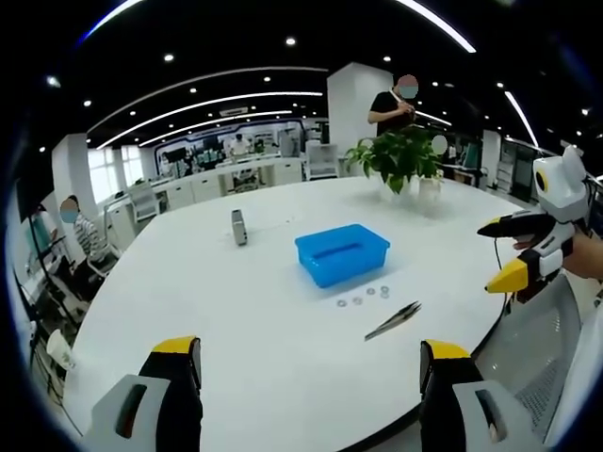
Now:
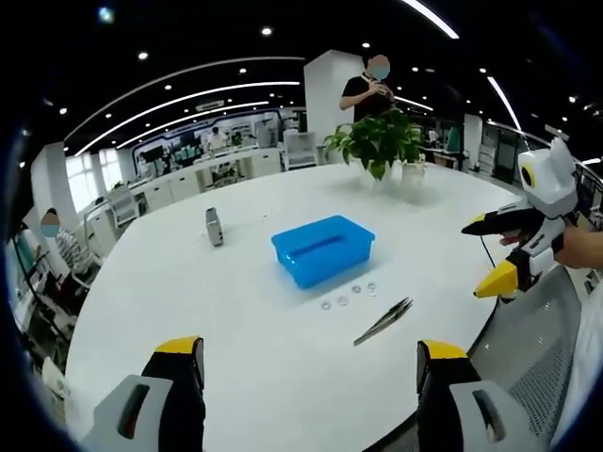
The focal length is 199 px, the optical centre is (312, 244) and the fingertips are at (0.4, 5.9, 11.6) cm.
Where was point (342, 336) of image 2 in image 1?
[354, 332]
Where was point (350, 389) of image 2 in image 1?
[357, 380]
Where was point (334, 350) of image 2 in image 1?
[345, 345]
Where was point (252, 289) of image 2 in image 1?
[273, 286]
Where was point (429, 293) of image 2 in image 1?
[438, 299]
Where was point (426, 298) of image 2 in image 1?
[435, 303]
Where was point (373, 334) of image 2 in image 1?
[383, 332]
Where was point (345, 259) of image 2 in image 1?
[361, 264]
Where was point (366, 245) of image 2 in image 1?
[382, 252]
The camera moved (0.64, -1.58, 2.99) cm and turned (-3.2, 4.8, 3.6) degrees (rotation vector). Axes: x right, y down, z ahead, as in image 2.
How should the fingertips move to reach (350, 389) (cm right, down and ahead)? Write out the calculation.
In image 1: (357, 380)
Lens distortion: too large to triangulate
Depth ≈ 18.3 cm
Right of the camera ≈ 4.3 cm
Down from the camera ≈ 16.8 cm
Offset = (right, down, depth) - fingertips = (4.3, 16.8, 18.3) - (0.4, 5.9, 11.6) = (3.9, 10.9, 6.7) cm
Between the fingers? no
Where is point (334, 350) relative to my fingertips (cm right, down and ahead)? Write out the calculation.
In image 1: (345, 345)
Lens distortion: too large to triangulate
Depth ≈ 23.1 cm
Right of the camera ≈ 2.9 cm
Down from the camera ≈ 13.8 cm
Offset = (right, down, depth) - fingertips = (2.9, 13.8, 23.1) - (0.4, 5.9, 11.6) = (2.5, 7.9, 11.5) cm
Between the fingers? no
